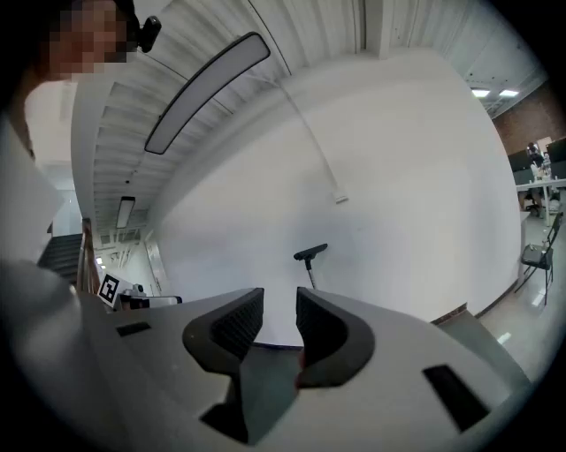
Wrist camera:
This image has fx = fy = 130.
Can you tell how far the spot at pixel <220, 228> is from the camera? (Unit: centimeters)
Estimated at 130.9 cm.
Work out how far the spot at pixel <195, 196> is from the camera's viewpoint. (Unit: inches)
The camera is 58.4 in from the spot at pixel <195, 196>.
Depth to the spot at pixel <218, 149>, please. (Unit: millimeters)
1287 mm from the camera.
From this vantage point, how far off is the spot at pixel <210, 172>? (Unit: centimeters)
The camera is 135.0 cm from the spot at pixel <210, 172>.
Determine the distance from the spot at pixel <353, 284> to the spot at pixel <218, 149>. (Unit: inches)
Approximately 71.5 in.
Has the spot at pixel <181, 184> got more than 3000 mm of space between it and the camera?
No.
